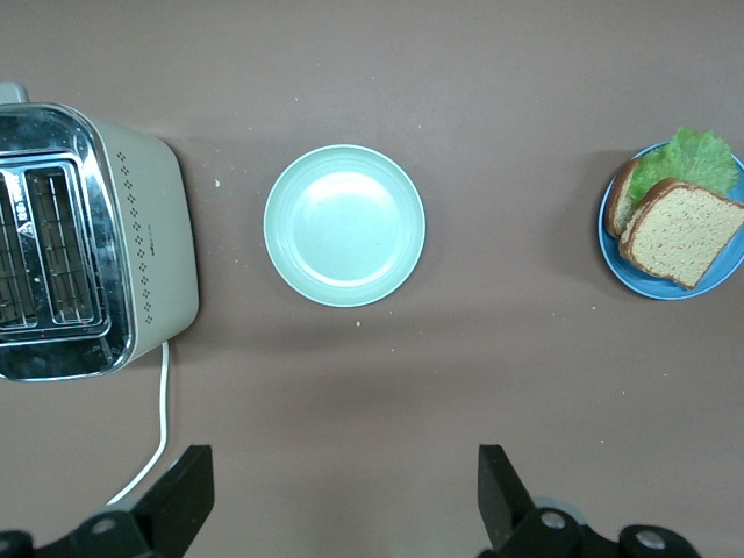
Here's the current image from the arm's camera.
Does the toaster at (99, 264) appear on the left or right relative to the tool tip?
Left for the toaster at (99, 264).
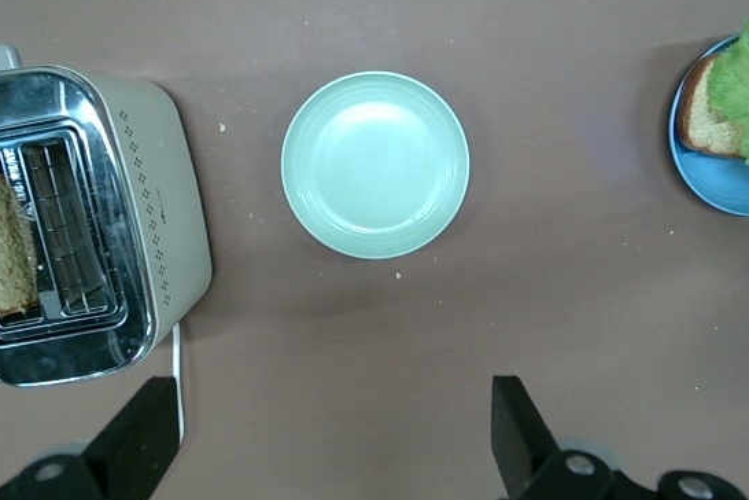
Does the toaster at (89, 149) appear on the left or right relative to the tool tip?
Left for the toaster at (89, 149).
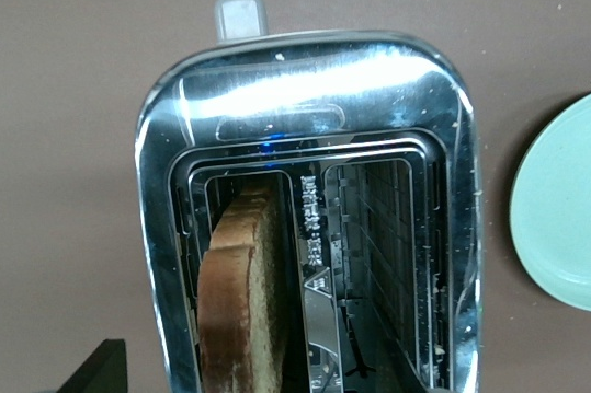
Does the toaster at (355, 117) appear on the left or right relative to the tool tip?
Right for the toaster at (355, 117).
